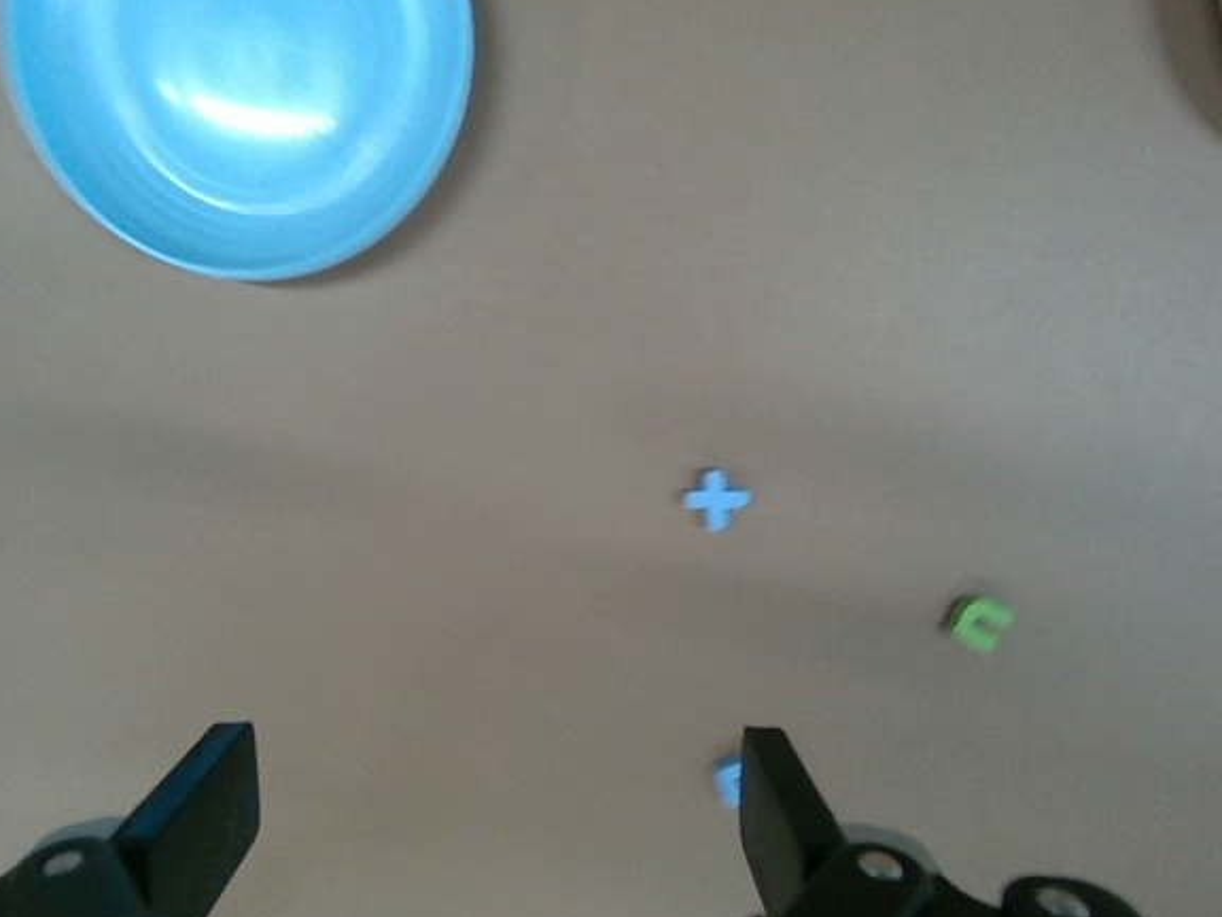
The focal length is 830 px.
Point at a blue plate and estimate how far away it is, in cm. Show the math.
Location: (249, 102)
Opposite edges: (18, 111), (463, 111)
Size in pixels = 463 - 18 = 445 px
Physical size: about 19.0 cm
Depth = focal length * physical size / size in pixels = 830 * 19.0 / 445 = 35.4 cm
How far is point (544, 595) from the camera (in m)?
0.42
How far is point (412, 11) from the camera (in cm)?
35.3
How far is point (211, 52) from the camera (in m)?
0.36
